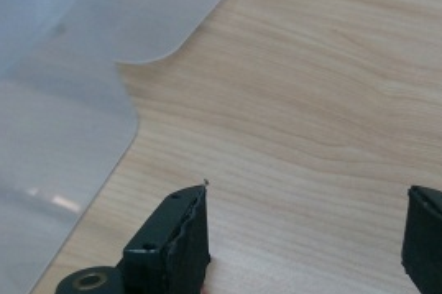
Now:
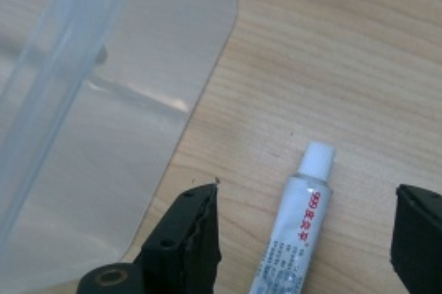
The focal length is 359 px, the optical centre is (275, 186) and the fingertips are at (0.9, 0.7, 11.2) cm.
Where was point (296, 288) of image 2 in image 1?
out of view
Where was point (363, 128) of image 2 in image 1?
[244, 226]
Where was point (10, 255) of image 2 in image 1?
out of view
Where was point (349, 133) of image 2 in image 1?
[229, 231]
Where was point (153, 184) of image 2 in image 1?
[30, 285]
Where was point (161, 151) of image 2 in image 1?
[45, 252]
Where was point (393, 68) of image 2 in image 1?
[271, 173]
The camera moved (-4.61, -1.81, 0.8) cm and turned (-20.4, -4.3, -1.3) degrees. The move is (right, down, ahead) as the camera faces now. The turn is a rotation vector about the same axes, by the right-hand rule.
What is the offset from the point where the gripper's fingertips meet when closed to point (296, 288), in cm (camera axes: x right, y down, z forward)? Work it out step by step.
In image 1: out of view, so can't triangulate
Estimated depth ~ 15.6 cm
Right of the camera = (x - centre x) * depth / focal length = (296 - 275) * 15.6 / 359 = 0.9 cm
Down from the camera = (y - centre y) * depth / focal length = (288 - 186) * 15.6 / 359 = 4.4 cm
Offset = (right, down, depth) - fingertips = (0.9, 4.4, 15.6) - (0.9, 0.7, 11.2) = (0.0, 3.7, 4.4) cm
Between the fingers? no
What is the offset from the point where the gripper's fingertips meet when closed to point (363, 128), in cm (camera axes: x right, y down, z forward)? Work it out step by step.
In image 1: (244, 226)
Lens distortion: small
Without the rotation = (244, 226) rotated by (20.4, 4.3, 1.3) degrees = (271, 96)
Disparity in x = 271 - 363 = -92 px
Pixels from centre = 271 - 275 = -4 px
Depth = (focal length * move right - pixels from centre * move ahead) / disparity = (359 * (-4.61) - (-4) * 0.8) / (-92) = (-1654.99 - (-3.2)) / (-92) = -1651.79 / (-92) = 18.0 cm
Right of the camera = (x - centre x) * depth / focal length = (363 - 275) * 18.0 / 359 = 4.4 cm
Down from the camera = (y - centre y) * depth / focal length = (128 - 186) * 18.0 / 359 = -2.9 cm
Offset = (right, down, depth) - fingertips = (4.4, -2.9, 18.0) - (0.9, 0.7, 11.2) = (3.5, -3.6, 6.8) cm
Between the fingers? no
